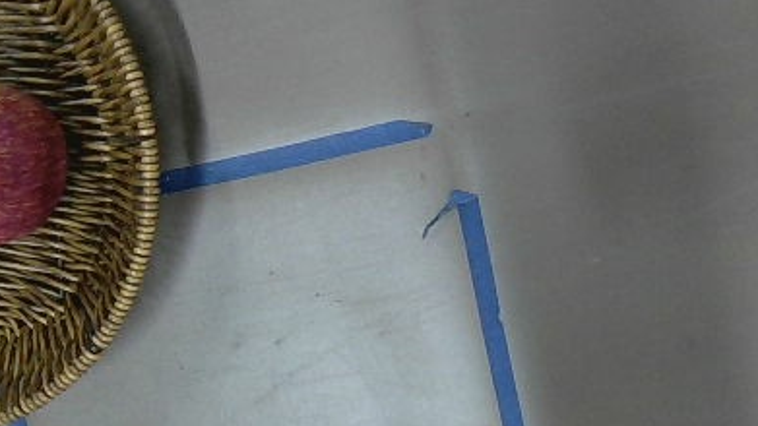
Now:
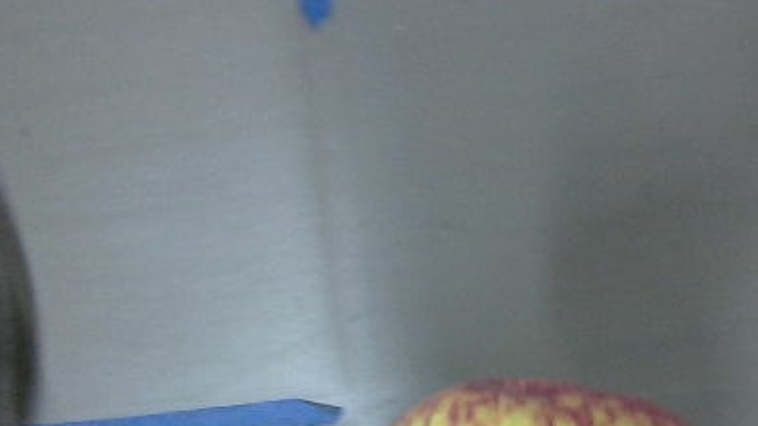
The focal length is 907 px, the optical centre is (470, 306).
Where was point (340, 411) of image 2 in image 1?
[431, 126]
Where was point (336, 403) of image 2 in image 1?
[427, 120]
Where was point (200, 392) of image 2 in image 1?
[326, 122]
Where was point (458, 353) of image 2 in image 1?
[515, 67]
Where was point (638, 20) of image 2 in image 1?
out of view
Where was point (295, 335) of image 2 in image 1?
[393, 69]
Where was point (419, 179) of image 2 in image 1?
out of view
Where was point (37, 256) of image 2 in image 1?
[195, 30]
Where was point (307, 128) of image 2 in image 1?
out of view
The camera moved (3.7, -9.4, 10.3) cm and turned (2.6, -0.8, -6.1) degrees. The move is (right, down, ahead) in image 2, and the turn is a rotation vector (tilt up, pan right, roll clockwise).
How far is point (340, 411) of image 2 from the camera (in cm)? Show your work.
Same point in image 1: (431, 126)
Lens distortion: small
With the camera's turn undone = (431, 126) rotated by (-2.6, 0.8, 6.1) degrees = (461, 166)
Shift in y = 166 − 411 = -245 px
Pixels from centre = 166 − 306 = -140 px
Depth = (focal length × move down − pixels from centre × move ahead) ÷ shift = (907 × (-9.4) − (-140) × 10.3) ÷ (-245) = (-8525.8 − (-1442)) ÷ (-245) = -7083.8 ÷ (-245) = 28.9 cm
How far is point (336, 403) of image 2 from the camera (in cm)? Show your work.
Same point in image 1: (427, 120)
Lens distortion: small
With the camera's turn undone = (427, 120) rotated by (-2.6, 0.8, 6.1) degrees = (458, 160)
Shift in y = 160 − 403 = -243 px
Pixels from centre = 160 − 306 = -146 px
Depth = (focal length × move down − pixels from centre × move ahead) ÷ shift = (907 × (-9.4) − (-146) × 10.3) ÷ (-243) = (-8525.8 − (-1503.8)) ÷ (-243) = -7022 ÷ (-243) = 28.9 cm
